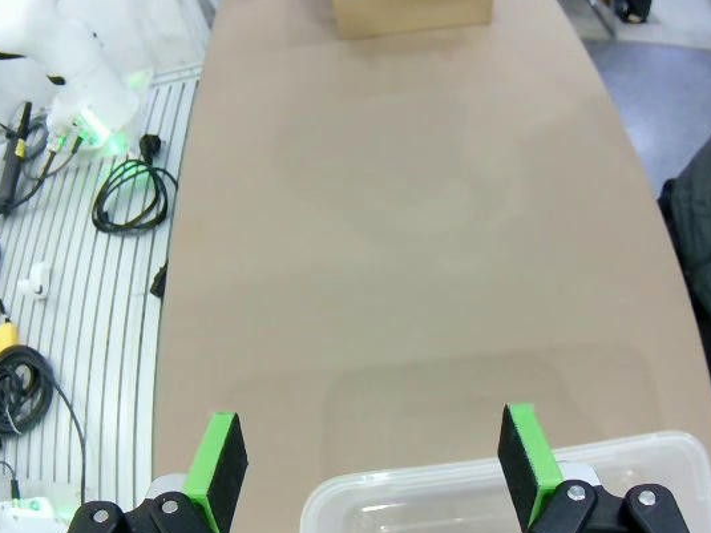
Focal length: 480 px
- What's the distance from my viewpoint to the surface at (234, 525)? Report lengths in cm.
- 41.7 centimeters
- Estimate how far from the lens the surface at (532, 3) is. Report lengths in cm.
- 70.2 centimeters
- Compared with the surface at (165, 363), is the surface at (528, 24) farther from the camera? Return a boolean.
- true
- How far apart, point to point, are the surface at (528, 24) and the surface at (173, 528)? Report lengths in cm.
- 80.0 centimeters
